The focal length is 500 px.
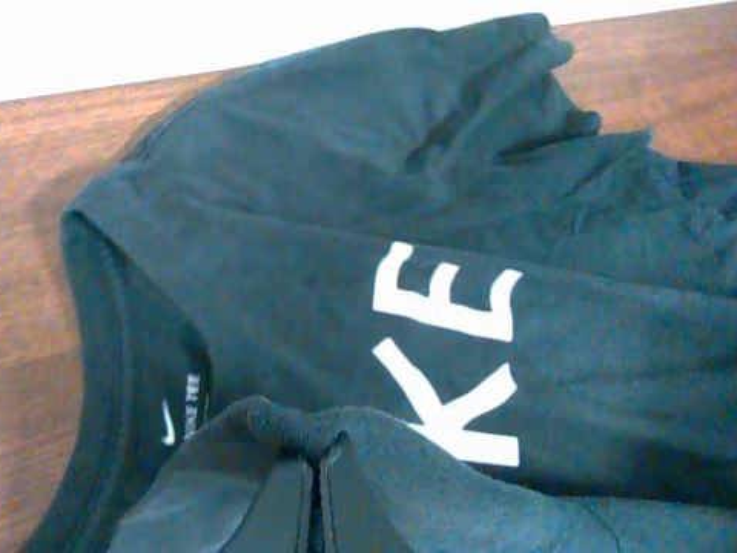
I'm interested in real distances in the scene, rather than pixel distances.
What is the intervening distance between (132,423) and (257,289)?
87mm

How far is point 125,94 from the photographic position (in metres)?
0.277

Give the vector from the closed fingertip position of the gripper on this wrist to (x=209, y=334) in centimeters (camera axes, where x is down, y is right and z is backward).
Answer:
(-0.5, -6.9, -14.7)

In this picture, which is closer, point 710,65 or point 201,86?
point 201,86

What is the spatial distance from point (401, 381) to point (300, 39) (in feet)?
0.742

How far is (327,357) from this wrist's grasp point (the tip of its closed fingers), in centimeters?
16.2

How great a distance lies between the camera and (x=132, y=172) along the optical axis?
24.8cm

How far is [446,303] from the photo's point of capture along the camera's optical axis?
0.287 meters

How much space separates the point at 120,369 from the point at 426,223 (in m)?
0.184

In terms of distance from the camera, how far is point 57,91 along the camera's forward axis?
0.264m

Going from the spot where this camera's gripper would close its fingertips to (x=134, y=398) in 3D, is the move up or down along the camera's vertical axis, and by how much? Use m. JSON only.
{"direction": "down", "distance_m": 0.023}

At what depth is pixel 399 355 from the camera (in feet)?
0.883

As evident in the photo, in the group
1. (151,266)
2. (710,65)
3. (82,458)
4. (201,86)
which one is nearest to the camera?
(82,458)

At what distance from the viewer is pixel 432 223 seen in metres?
0.301

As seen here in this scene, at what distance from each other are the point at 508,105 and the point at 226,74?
0.622ft

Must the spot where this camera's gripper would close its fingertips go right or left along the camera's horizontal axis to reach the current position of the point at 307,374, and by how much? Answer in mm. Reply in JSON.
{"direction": "left", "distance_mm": 21}

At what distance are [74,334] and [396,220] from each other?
18.2cm

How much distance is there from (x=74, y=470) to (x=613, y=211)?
1.140ft

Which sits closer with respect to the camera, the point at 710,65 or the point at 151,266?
the point at 151,266

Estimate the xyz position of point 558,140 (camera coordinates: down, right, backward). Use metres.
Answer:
(-0.094, 0.130, -0.358)

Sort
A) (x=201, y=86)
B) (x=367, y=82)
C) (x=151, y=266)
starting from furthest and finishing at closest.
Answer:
(x=367, y=82), (x=201, y=86), (x=151, y=266)

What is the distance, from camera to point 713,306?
0.336 m

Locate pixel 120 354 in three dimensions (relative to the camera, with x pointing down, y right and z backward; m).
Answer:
(0.037, -0.117, -0.225)

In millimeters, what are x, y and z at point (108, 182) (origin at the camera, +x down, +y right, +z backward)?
(-47, -131, -238)

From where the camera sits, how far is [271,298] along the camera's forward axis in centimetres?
25.8

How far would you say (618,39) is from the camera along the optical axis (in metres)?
0.435

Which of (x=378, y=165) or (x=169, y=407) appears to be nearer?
(x=169, y=407)
